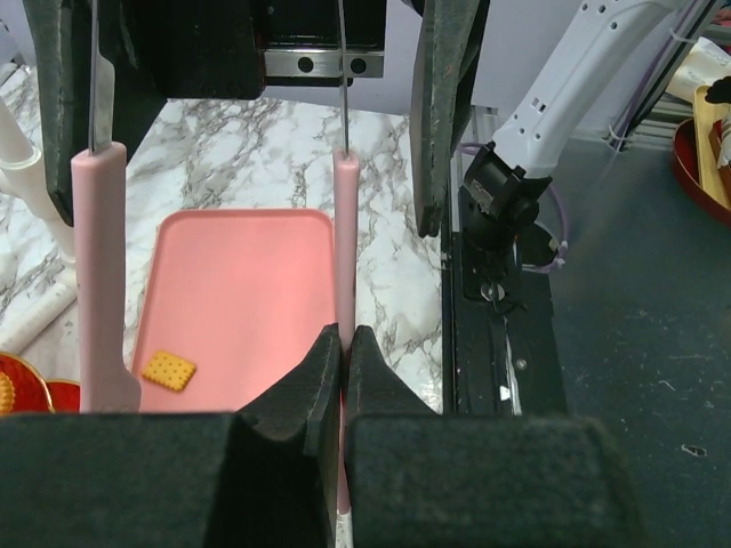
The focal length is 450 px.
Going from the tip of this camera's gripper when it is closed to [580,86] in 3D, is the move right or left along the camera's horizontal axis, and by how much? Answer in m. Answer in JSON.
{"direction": "right", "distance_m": 0.204}

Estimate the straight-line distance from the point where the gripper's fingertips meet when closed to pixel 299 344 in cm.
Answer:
36.3

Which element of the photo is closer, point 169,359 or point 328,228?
point 169,359

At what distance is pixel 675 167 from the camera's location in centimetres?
74.0

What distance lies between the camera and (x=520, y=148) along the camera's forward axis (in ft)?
1.571

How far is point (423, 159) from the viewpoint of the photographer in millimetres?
112

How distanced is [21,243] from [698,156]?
3.299 feet

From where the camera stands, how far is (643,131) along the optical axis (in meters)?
0.796

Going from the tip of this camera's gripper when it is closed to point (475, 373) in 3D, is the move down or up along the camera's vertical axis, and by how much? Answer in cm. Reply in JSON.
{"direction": "down", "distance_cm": 8.7}

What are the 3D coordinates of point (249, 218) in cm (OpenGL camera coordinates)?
(-15.9, 8.1, -59.7)

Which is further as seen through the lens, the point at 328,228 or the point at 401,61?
the point at 401,61

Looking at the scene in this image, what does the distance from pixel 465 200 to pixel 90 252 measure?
58.8 centimetres

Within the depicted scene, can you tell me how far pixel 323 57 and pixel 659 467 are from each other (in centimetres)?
52.0

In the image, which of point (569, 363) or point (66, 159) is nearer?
point (66, 159)

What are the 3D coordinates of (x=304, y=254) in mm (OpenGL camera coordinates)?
(-83, 33, -573)

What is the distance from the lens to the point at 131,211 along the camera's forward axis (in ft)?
1.927

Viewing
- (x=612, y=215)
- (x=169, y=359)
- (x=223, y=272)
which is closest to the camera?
(x=169, y=359)

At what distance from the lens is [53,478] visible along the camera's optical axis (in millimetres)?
31

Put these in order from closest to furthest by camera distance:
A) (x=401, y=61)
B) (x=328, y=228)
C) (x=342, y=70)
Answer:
(x=342, y=70)
(x=328, y=228)
(x=401, y=61)

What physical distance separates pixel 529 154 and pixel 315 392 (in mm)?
449

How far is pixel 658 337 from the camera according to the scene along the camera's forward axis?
55.7 cm

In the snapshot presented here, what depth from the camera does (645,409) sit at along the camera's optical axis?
0.499 m

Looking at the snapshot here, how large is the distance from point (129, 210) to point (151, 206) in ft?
0.090

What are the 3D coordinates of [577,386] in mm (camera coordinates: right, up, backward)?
(237, -122, -507)

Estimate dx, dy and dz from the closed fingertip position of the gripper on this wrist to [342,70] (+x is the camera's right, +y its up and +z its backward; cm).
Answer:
(-0.3, 9.4, -1.1)

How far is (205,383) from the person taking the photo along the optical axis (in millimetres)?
465

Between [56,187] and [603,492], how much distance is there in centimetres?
13.1
